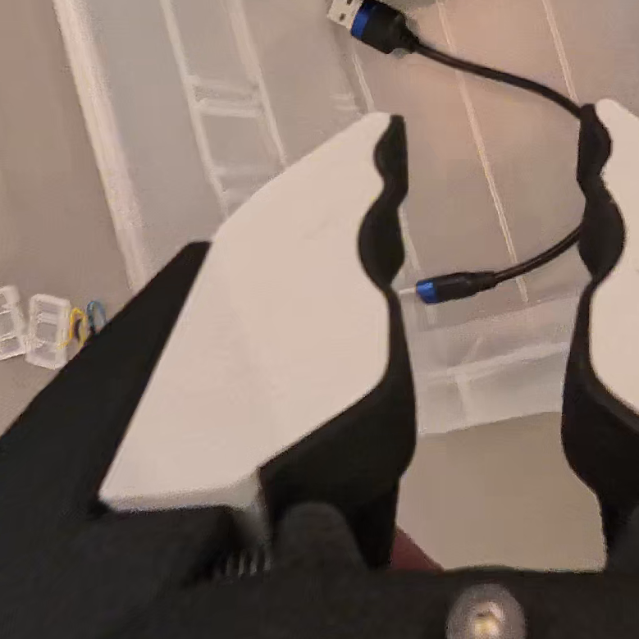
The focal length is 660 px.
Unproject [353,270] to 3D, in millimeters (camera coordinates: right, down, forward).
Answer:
(5, -7, 89)

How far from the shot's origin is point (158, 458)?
7.5 cm

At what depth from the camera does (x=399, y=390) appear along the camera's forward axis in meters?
0.08

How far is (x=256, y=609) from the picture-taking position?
0.06m

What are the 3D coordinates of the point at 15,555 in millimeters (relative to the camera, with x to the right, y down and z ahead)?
(-24, 18, 71)

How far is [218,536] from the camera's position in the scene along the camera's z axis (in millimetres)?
70

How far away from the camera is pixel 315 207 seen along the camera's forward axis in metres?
0.10

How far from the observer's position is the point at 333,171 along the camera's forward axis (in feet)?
0.34

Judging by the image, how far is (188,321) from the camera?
0.09 m

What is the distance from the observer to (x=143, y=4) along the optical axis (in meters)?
0.16

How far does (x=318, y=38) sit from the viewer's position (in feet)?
0.72
